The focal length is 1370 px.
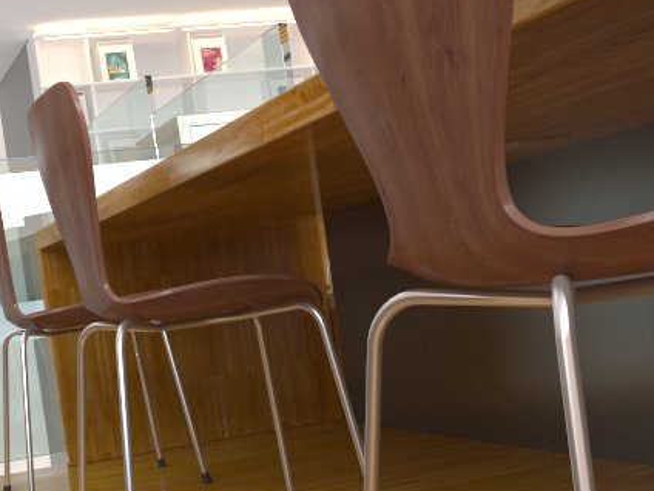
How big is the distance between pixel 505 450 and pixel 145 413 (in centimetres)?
118

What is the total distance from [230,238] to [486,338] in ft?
3.48

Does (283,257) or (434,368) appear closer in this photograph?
(434,368)

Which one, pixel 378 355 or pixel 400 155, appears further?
pixel 378 355

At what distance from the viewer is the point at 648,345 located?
225 cm

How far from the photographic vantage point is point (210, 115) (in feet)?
15.1

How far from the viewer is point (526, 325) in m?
2.63

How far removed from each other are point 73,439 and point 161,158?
2.59ft

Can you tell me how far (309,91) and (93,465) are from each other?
2105mm

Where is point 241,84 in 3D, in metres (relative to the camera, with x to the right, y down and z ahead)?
(-0.26, -0.49, 4.25)

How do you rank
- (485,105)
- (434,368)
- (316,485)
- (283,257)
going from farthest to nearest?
(283,257)
(434,368)
(316,485)
(485,105)

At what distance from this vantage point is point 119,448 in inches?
138

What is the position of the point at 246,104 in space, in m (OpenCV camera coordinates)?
(-0.25, -0.43, 4.23)

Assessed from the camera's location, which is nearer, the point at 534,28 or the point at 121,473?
the point at 534,28

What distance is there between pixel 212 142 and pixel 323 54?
0.86 meters

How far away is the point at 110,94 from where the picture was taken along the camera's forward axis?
1267 cm

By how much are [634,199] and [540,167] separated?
0.30 m

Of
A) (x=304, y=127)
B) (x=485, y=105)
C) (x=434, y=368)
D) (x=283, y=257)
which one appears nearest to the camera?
(x=485, y=105)

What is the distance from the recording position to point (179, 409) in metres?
3.58

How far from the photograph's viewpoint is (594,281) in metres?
2.39

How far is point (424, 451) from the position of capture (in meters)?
2.84

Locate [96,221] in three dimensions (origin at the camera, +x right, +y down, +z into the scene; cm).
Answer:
(-31, -3, 186)

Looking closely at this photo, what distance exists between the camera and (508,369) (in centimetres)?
273
